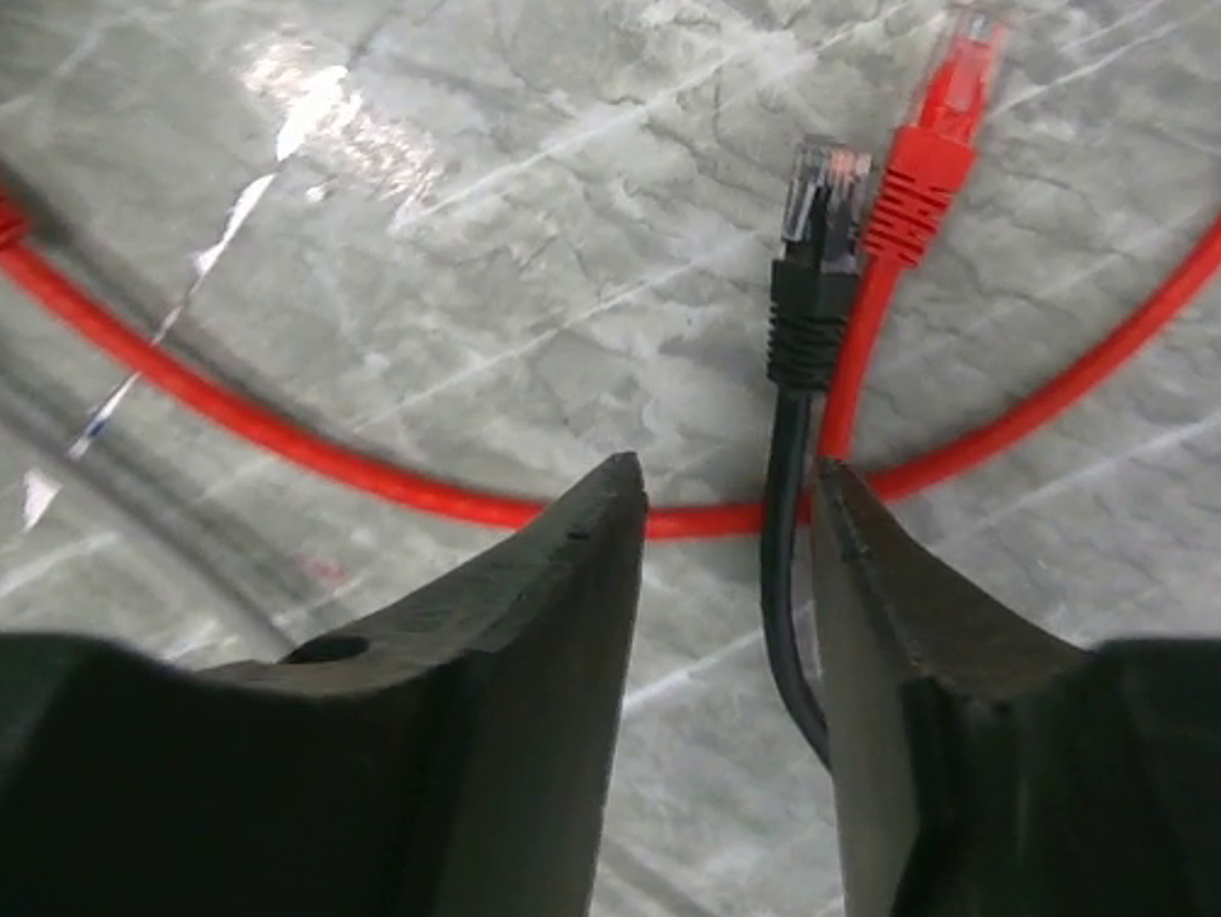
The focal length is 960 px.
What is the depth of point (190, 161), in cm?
16.1
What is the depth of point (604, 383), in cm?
17.9
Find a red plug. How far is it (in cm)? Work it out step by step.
Position in the image: (930, 159)
Opposite edges: (882, 256), (997, 20)
Size in the image = √((997 − 882)² + (256 − 20)²) = 263 px
Actual size ≈ 4.4 cm
Depth = focal length × actual size ÷ size in the image = 960 × 4.4 ÷ 263 = 16.1 cm
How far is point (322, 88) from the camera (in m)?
0.16
